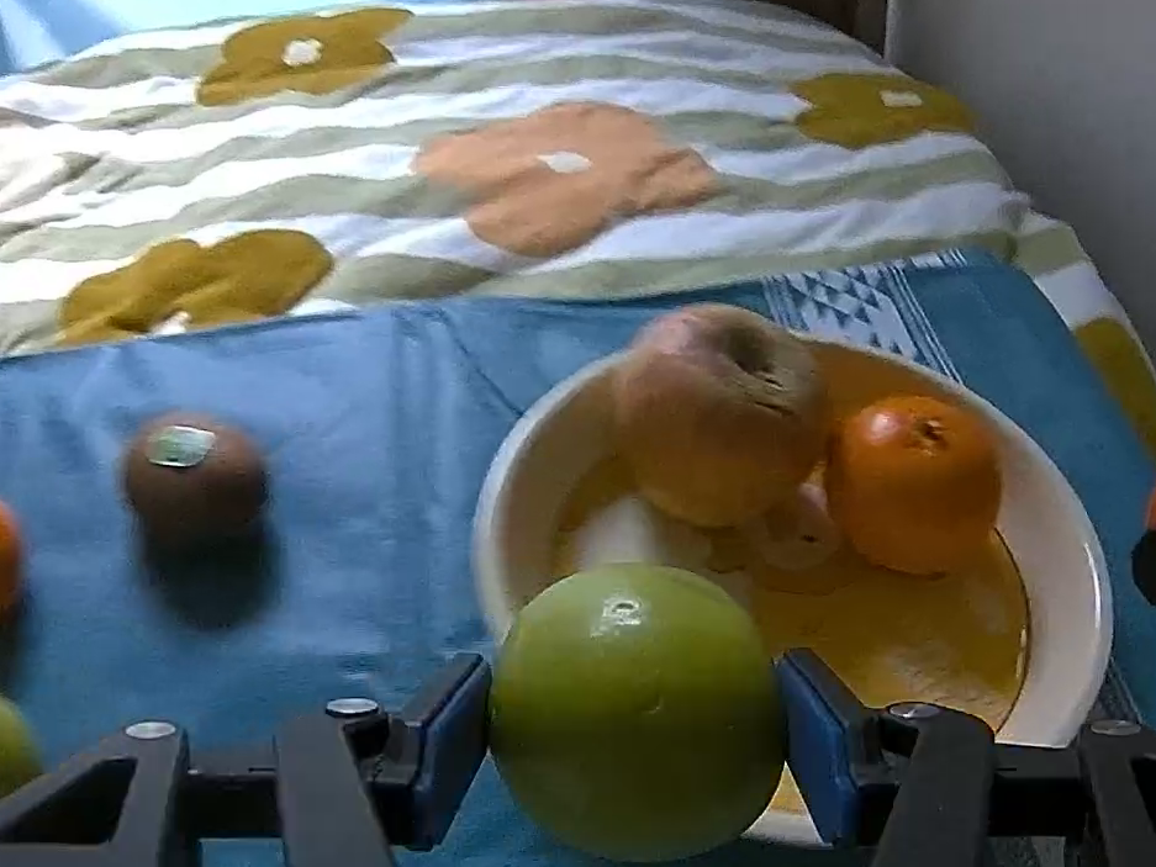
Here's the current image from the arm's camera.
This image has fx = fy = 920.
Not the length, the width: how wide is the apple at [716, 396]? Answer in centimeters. 6.7 cm, roughly.
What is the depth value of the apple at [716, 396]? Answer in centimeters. Around 27.4 cm.
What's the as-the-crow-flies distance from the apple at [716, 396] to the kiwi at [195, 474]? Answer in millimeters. approx 173 mm
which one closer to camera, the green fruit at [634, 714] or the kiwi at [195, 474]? The green fruit is nearer the lens.
